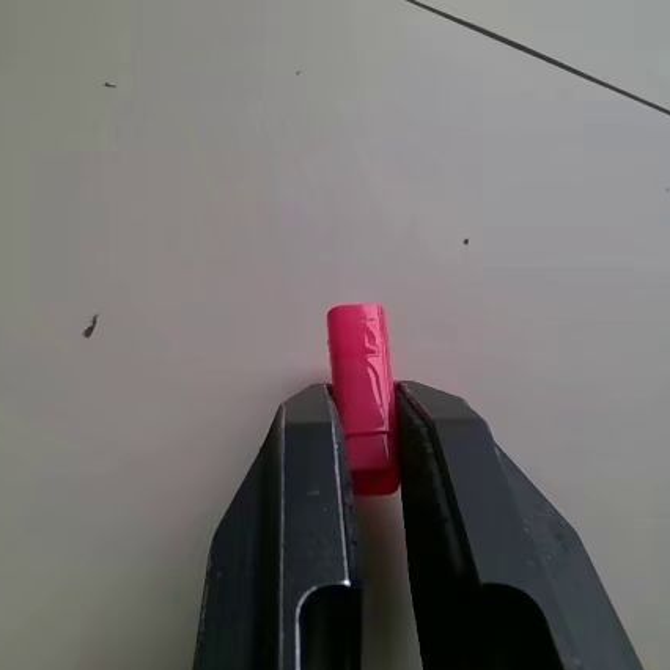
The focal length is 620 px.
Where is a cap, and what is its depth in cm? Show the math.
Pixel: (360, 382)
Edge pixels: (354, 304), (376, 495)
Apparent size = √((376 - 354)² + (495 - 304)²) = 192 px
Real size ≈ 3.1 cm
Depth = focal length · real size / apparent size = 620 · 3.1 / 192 = 10.0 cm
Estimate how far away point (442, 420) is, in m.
0.08
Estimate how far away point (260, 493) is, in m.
0.07
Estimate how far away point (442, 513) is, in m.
0.07
